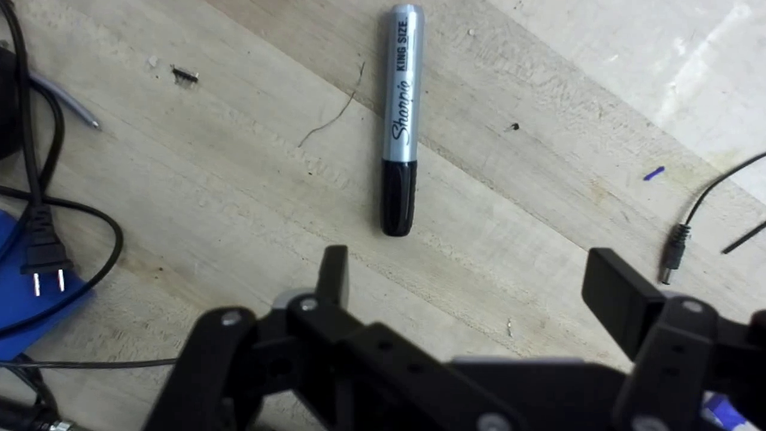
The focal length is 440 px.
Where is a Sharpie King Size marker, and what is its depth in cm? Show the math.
Pixel: (403, 120)
Edges: (385, 119), (417, 121)
Size in pixels = √((417 - 385)² + (121 - 119)²) = 32 px
True size ≈ 1.9 cm
Distance = focal length · true size / size in pixels = 440 · 1.9 / 32 = 26.1 cm
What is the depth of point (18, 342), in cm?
28.2
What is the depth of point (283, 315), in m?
0.114
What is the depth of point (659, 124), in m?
0.285
